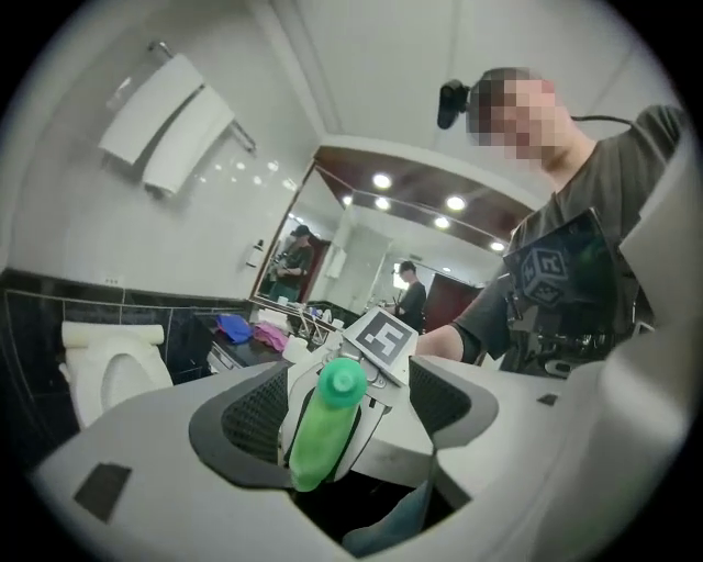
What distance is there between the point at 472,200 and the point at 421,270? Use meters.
1.650
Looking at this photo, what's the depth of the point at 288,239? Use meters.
1.145
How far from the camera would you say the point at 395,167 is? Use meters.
0.894
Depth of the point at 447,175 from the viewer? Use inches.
31.7
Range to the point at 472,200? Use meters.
0.814
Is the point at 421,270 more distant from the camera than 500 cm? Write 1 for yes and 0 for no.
0
